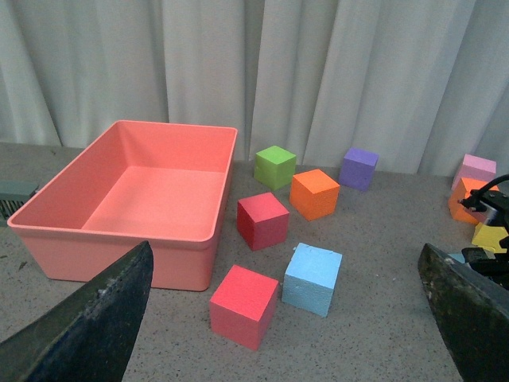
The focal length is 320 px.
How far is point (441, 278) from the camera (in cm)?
8.9
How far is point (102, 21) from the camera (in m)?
0.602
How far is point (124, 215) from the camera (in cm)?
54.1
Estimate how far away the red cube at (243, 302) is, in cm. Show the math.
True size ≈ 7.8 cm
Edge pixels: (229, 338), (255, 273)
Size in pixels = sqrt((255 - 229)^2 + (338 - 273)^2) = 70 px
Distance = focal length * true size / size in pixels = 320 * 7.8 / 70 = 35.7 cm
